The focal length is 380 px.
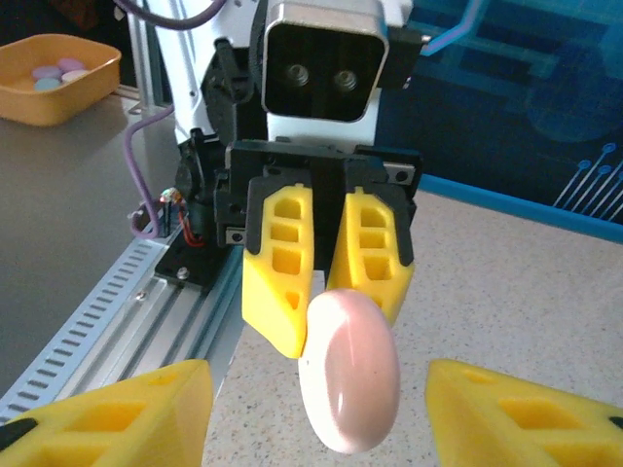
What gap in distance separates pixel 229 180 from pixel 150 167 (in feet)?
1.53

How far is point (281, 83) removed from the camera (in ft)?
0.45

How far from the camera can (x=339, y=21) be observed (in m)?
0.12

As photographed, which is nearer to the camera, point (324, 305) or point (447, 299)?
point (324, 305)

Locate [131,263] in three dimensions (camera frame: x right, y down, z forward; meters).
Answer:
(-0.216, 0.031, 0.452)

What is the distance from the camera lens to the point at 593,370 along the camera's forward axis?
1.495 feet

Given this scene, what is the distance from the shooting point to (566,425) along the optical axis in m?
0.06

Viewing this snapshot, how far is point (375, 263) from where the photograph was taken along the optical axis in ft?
0.47

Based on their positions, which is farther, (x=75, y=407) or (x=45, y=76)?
(x=45, y=76)

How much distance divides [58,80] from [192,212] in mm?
501

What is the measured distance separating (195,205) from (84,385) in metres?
0.21

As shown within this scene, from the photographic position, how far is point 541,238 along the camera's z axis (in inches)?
25.22

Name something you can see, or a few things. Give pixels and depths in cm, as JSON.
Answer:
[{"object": "orange tray", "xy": [29, 102], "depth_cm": 58.4}, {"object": "slotted aluminium rail", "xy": [118, 311], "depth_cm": 40.2}]

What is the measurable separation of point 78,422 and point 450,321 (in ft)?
1.53

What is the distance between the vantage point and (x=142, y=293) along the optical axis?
419mm

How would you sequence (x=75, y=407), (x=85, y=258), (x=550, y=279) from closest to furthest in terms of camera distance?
1. (x=75, y=407)
2. (x=85, y=258)
3. (x=550, y=279)

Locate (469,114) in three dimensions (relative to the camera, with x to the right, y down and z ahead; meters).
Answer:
(0.275, -0.216, 0.665)

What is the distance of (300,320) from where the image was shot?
12.5 centimetres
